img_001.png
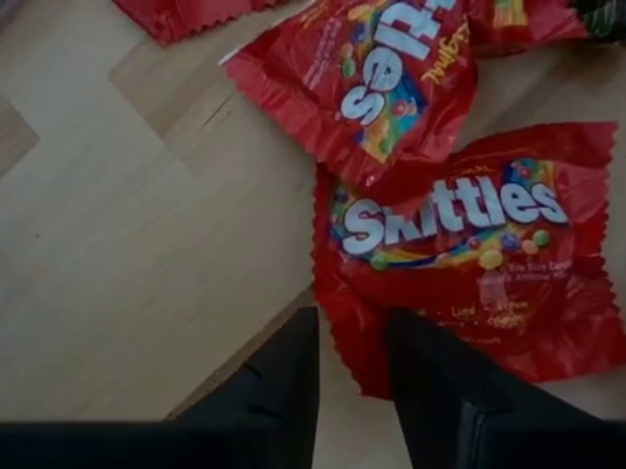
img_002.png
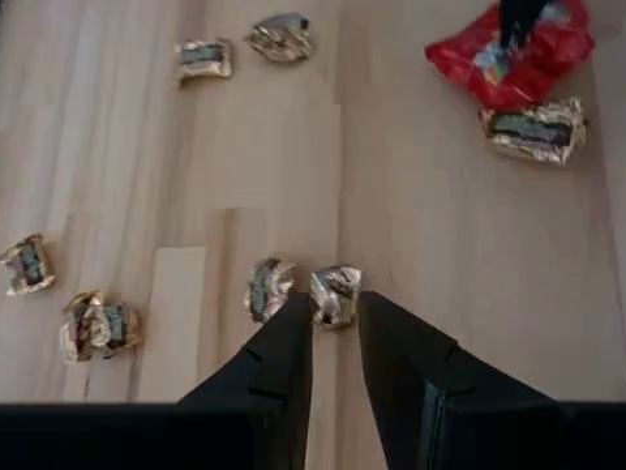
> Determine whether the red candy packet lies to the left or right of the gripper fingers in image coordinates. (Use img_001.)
Right
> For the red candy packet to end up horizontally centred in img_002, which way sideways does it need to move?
Left
